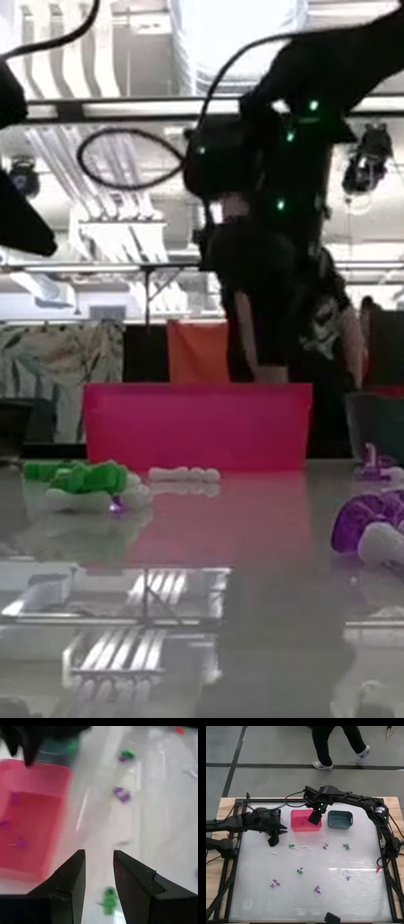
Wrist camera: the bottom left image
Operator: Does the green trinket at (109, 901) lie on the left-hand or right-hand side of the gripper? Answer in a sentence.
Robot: The green trinket at (109, 901) lies to the gripper's right.
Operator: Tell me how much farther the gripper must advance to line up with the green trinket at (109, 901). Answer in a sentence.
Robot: The approach depth from the fingertips to the green trinket at (109, 901) is about 95 mm.
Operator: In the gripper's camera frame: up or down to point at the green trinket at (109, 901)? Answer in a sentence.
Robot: In my own camera frame, to point at the green trinket at (109, 901) I have to go down.
